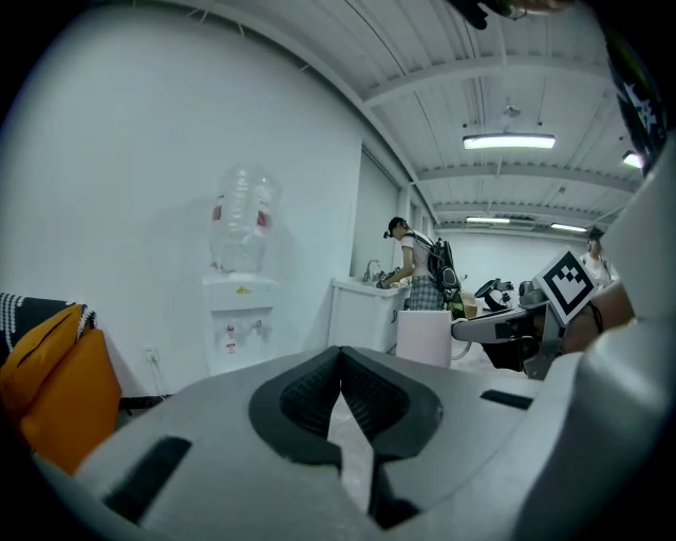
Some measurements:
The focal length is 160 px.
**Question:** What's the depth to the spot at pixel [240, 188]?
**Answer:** ~21.7in

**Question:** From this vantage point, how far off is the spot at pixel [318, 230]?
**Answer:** ~50.3in

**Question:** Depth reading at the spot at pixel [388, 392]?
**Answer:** ~2.5in

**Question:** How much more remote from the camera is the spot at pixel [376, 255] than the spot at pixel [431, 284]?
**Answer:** ~44.1in

